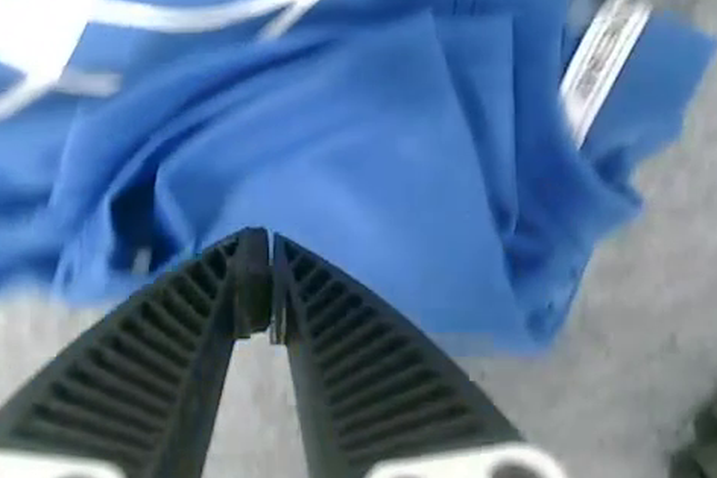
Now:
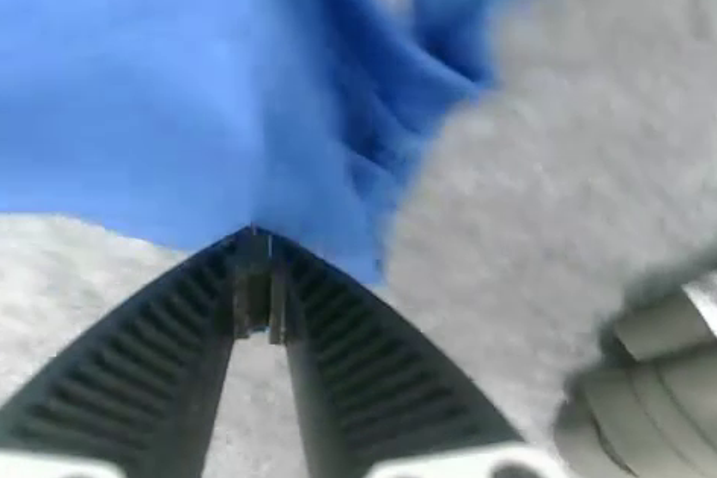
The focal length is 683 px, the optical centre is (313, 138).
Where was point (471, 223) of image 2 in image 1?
[605, 326]
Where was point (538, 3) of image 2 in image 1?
[659, 163]
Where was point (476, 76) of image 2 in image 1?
[617, 214]
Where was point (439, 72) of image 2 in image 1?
[598, 212]
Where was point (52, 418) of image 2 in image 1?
on the gripper
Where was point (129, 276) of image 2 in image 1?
hidden
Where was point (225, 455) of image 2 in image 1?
out of view
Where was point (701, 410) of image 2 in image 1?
out of view
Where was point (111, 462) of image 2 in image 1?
on the gripper
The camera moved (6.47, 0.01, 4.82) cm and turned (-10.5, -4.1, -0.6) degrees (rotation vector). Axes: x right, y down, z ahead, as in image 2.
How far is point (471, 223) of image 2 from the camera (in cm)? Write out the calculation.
In image 1: (605, 326)
Lens distortion: small
Corrected for the turn = (605, 326) rotated by (10.5, 4.1, 0.6) degrees = (652, 204)
Shift in x = 652 - 471 = 181 px
Pixels from centre = 652 - 313 = 339 px
Depth = (focal length * move right - pixels from centre * move ahead) / shift = (683 * 6.47 - 339 * 4.82) / 181 = (4419.01 - 1633.98) / 181 = 2785.03 / 181 = 15.4 cm
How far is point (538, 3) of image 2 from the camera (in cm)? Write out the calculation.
In image 1: (659, 163)
Lens distortion: small
Corrected for the turn = (659, 163) rotated by (10.5, 4.1, 0.6) degrees = (727, 40)
Shift in x = 727 - 538 = 189 px
Pixels from centre = 727 - 313 = 414 px
Depth = (focal length * move right - pixels from centre * move ahead) / shift = (683 * 6.47 - 414 * 4.82) / 189 = (4419.01 - 1995.48) / 189 = 2423.53 / 189 = 12.8 cm
